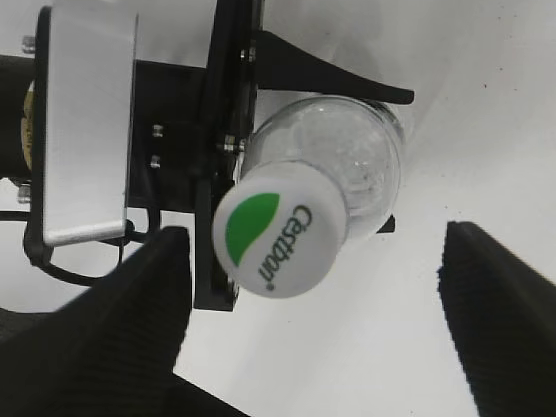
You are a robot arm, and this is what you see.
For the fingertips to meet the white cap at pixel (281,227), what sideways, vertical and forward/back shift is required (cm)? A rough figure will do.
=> left by 1 cm, up by 1 cm and back by 0 cm
